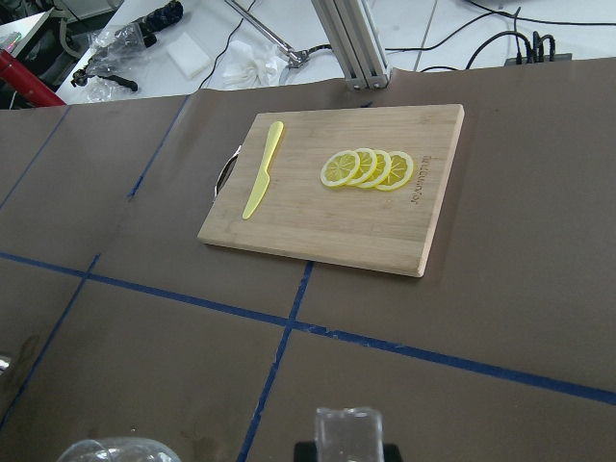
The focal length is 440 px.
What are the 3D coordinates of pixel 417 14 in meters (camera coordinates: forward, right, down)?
(0.890, 0.216, -0.430)

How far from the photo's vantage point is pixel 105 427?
1.838 ft

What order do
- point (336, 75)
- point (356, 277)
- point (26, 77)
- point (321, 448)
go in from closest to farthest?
point (321, 448)
point (356, 277)
point (336, 75)
point (26, 77)

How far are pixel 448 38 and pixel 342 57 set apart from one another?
0.970ft

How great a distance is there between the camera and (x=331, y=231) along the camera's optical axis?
0.55 m

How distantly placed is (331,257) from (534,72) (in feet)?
1.15

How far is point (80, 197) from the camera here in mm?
859

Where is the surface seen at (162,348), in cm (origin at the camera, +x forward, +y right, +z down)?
(58.7, -19.4, 15.8)

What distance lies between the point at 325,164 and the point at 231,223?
0.516ft

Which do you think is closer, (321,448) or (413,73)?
(321,448)

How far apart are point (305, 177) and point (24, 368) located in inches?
20.48

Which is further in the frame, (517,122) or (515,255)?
(517,122)

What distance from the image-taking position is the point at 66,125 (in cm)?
104.8

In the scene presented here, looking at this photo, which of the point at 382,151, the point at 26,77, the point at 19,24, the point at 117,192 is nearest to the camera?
the point at 382,151

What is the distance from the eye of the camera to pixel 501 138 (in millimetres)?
536

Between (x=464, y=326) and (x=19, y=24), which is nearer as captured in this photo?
(x=464, y=326)

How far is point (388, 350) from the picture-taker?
0.46 meters

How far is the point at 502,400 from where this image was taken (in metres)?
0.40

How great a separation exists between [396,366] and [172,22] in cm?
125.4

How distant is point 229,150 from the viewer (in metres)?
0.74

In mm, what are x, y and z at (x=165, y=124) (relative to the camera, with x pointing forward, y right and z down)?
(868, -281, -205)

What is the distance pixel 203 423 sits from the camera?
0.51m

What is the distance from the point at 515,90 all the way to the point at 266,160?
34.7cm
